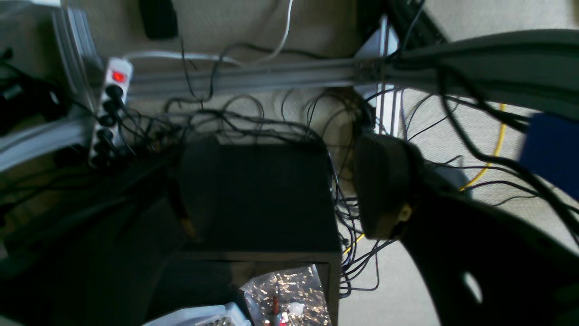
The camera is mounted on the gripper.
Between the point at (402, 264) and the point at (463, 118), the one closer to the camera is the point at (463, 118).
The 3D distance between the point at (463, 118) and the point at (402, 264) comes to 0.526 m.
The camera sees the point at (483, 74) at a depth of 0.238 m.
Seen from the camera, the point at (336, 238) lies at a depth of 0.306 m.
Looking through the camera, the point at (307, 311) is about 0.309 m away.
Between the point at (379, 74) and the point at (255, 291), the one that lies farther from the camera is the point at (379, 74).
